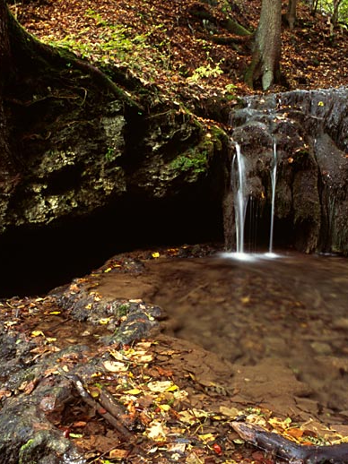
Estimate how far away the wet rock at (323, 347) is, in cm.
338.7
